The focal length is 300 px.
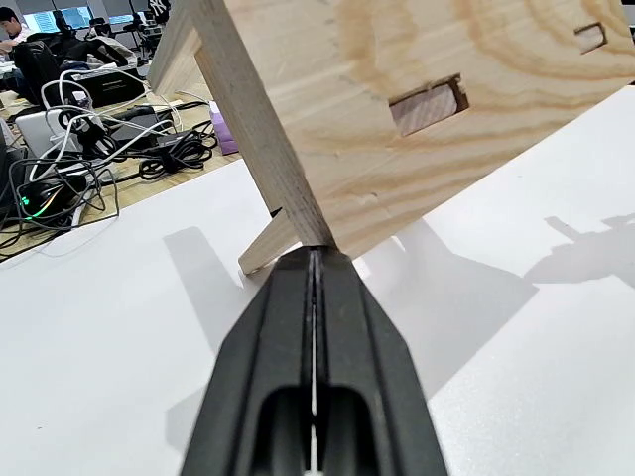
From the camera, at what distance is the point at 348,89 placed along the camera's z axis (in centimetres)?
9.3

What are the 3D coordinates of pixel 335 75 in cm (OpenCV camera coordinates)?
(0.6, -5.2, 9.1)

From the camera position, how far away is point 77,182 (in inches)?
19.57

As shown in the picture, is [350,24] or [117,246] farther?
[117,246]

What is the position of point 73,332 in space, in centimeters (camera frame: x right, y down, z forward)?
(-22.7, 8.0, 28.1)

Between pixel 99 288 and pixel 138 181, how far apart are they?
288 millimetres

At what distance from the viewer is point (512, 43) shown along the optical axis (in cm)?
11.9

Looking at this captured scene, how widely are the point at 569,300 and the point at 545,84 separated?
217 millimetres

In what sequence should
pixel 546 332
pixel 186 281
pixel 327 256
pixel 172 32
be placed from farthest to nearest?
pixel 186 281 > pixel 546 332 > pixel 172 32 > pixel 327 256

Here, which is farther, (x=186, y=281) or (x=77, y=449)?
(x=186, y=281)

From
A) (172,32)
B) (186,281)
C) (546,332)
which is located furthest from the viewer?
(186,281)

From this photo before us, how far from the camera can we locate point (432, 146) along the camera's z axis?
0.106 metres

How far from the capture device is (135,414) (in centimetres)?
21.8

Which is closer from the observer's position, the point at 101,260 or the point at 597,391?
the point at 597,391

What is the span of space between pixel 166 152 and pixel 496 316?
0.598m

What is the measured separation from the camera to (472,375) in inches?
8.61

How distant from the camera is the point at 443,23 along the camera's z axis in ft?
0.348

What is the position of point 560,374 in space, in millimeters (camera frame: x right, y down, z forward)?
(174, 91, 215)

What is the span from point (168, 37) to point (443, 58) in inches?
5.74

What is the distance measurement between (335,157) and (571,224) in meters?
0.375

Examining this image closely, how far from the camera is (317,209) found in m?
0.093

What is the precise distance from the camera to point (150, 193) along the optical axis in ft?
1.666

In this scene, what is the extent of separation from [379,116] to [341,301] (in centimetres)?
6.4
